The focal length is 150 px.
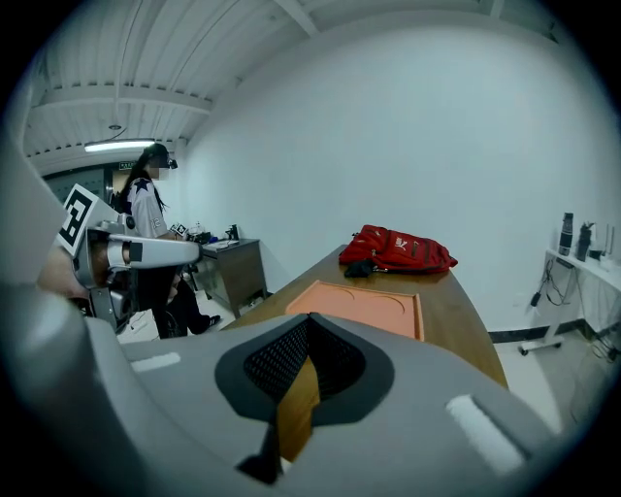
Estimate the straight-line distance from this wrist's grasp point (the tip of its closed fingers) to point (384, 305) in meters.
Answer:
0.229

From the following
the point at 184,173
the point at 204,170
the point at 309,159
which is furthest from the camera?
the point at 184,173

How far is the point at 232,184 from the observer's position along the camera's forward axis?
1544 millimetres

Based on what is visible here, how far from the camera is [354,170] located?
88.1cm

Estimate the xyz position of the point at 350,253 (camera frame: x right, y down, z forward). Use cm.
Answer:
(18.0, 3.5, 65.9)

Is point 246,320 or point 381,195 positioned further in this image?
point 381,195

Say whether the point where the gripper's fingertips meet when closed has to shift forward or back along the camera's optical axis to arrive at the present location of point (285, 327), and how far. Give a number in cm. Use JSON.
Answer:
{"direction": "back", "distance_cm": 2.2}

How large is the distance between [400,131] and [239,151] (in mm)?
1547

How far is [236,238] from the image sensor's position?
1.691 m

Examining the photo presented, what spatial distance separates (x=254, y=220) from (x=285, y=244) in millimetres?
465

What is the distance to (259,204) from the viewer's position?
138.9 cm

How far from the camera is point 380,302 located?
27.6 cm

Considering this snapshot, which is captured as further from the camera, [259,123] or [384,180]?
[259,123]

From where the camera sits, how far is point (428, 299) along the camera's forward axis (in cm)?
34.7

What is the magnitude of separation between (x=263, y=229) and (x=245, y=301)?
78.8 cm

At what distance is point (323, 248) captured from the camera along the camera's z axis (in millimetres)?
1150

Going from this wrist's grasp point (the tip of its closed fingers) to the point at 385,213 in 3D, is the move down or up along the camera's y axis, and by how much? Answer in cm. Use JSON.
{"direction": "up", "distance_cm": 26.2}

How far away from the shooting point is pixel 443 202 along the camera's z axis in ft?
2.171

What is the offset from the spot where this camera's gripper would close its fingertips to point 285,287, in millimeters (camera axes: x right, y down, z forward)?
(-86, 97, 408)

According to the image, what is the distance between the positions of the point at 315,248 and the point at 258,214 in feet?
2.339

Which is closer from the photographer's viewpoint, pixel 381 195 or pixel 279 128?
pixel 381 195

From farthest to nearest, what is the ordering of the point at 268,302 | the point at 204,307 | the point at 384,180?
the point at 204,307 > the point at 384,180 > the point at 268,302

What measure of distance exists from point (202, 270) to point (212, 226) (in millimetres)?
816

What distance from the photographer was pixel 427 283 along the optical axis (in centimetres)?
42.3

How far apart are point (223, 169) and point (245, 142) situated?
0.522 m

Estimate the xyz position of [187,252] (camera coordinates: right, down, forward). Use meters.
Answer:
(-0.133, 0.007, 0.131)

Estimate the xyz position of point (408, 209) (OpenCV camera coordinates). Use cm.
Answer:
(58.4, -22.4, 78.2)
